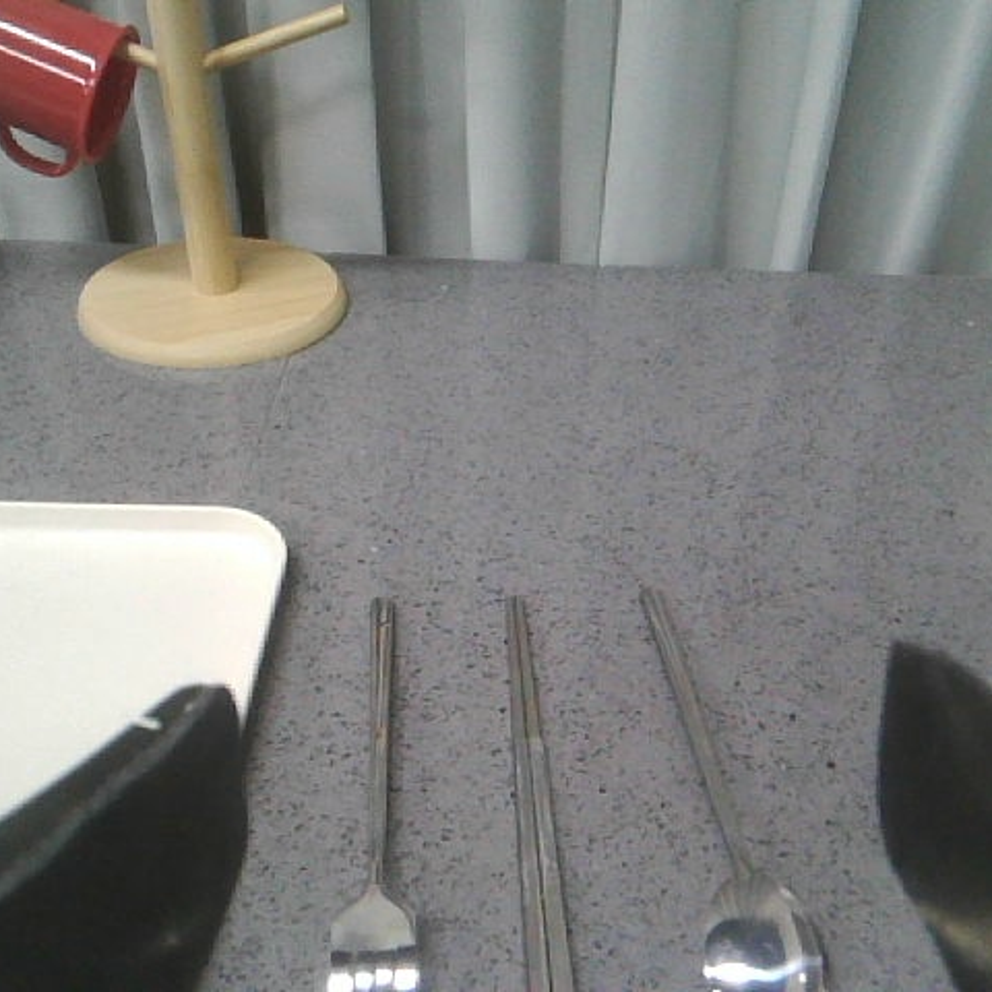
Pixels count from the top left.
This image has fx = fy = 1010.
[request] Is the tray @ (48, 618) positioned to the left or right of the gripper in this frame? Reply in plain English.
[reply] Left for the tray @ (48, 618).
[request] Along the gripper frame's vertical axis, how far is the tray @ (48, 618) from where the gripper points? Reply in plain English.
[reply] You'd move 11.9 centimetres down.
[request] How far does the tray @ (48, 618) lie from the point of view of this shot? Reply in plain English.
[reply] 39.3 centimetres, roughly.
